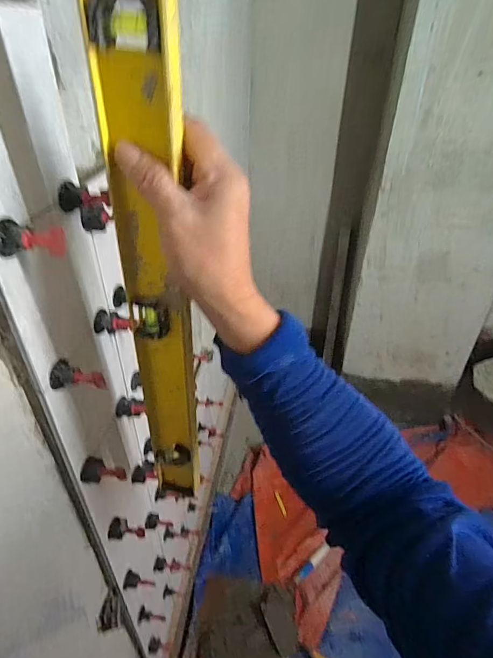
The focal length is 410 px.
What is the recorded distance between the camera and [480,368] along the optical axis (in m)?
1.789

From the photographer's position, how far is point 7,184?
0.322m

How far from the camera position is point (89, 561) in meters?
0.579

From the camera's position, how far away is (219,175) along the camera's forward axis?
0.276 m

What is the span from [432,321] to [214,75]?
1.260 m

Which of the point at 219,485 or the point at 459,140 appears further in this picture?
the point at 219,485

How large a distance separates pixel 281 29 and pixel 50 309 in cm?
157.4

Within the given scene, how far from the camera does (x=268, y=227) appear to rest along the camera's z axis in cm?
194.5

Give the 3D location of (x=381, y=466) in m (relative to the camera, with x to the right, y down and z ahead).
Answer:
(0.107, 0.109, 0.325)

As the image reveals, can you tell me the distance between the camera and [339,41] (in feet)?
4.769

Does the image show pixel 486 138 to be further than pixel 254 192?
No

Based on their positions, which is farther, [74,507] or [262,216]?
[262,216]

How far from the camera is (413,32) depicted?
1.143m

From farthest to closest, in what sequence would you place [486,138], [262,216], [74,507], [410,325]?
[262,216], [410,325], [486,138], [74,507]

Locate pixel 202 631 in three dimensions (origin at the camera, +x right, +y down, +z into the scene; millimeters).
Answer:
(-137, 942, 1279)

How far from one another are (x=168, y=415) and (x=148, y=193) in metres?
0.268

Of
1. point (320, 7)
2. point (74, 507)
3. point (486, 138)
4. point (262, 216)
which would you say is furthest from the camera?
point (262, 216)

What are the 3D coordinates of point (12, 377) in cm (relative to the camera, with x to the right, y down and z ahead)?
(-21.8, 4.5, 38.3)

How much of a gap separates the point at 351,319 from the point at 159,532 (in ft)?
3.955

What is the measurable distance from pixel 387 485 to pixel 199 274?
217 mm

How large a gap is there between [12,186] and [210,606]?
146.2 cm

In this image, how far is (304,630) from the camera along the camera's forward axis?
134.3 cm

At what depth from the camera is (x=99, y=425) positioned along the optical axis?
53.6cm
